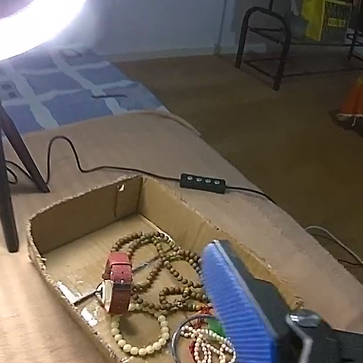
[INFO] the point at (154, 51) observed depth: 1.98 m
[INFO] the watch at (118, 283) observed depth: 0.33 m
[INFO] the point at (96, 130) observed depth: 0.64 m
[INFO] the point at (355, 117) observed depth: 1.61 m
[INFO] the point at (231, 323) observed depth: 0.10 m
